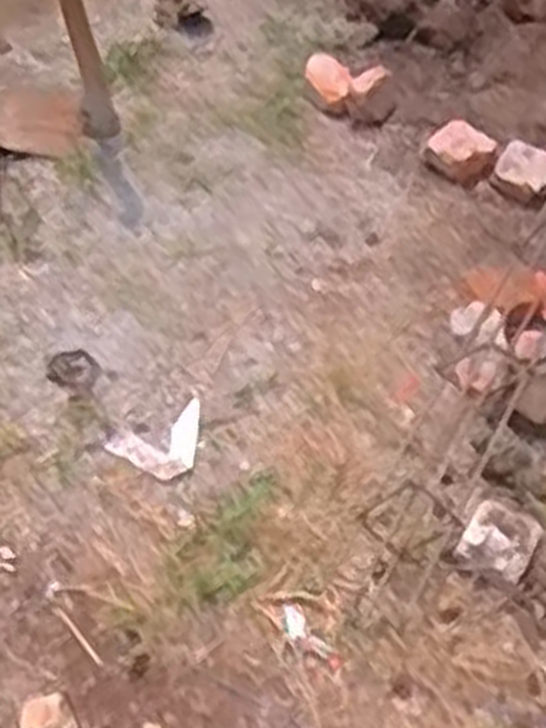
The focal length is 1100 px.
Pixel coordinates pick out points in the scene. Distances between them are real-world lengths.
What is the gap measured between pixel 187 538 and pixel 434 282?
545 millimetres

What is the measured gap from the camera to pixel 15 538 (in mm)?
1345

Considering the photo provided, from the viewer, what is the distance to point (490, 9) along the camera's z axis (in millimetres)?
1911

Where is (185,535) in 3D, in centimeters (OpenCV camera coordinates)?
(-10.9, 21.1, 137.1)

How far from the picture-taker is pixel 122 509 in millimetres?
1410

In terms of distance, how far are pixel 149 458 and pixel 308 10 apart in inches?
37.01

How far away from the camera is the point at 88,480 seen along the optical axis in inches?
55.81

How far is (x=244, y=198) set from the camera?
5.497 ft

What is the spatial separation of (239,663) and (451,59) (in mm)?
1097

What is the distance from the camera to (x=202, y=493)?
142.6 cm

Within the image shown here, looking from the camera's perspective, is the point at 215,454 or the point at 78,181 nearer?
the point at 215,454

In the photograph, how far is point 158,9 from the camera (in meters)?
1.973

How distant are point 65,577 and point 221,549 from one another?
0.642 feet

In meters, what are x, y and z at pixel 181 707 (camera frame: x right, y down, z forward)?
(-0.107, 0.392, 1.285)

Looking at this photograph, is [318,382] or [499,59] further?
[499,59]

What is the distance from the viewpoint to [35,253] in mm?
1584

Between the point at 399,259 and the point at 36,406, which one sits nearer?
the point at 36,406

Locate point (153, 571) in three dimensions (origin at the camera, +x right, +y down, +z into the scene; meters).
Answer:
(-0.146, 0.250, 1.343)

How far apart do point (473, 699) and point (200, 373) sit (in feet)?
1.754

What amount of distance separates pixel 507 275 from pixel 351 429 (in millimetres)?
328

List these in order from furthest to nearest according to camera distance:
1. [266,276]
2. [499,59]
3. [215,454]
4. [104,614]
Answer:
[499,59] → [266,276] → [215,454] → [104,614]

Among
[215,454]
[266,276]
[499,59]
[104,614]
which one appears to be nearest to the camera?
[104,614]

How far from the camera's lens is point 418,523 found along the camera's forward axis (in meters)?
1.377
